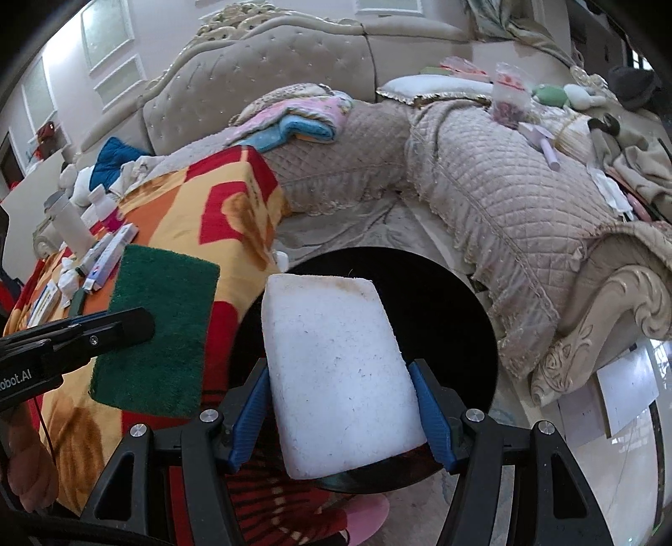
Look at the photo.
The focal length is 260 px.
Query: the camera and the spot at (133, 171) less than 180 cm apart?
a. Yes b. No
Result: a.
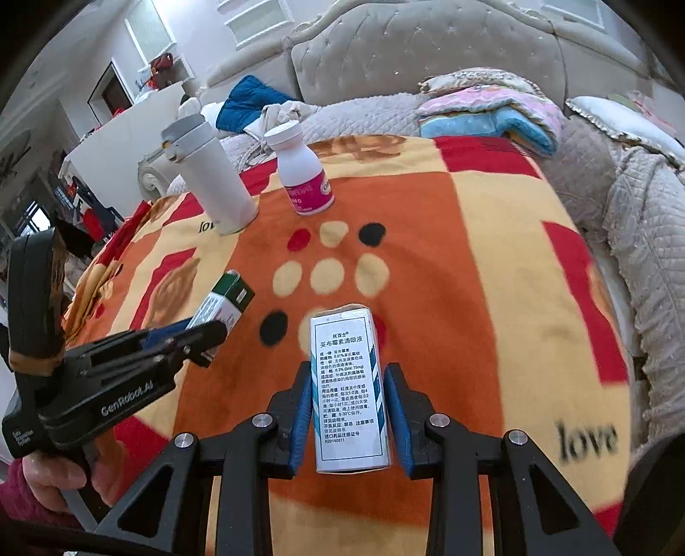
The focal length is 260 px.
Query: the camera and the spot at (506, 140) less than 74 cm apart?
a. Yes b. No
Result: a.
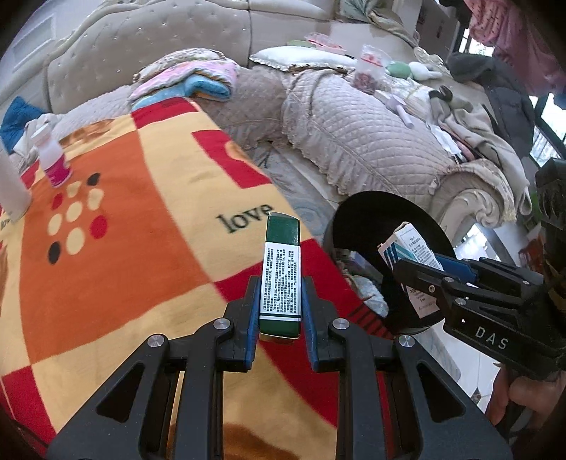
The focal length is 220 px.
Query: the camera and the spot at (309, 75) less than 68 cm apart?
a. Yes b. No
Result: b.
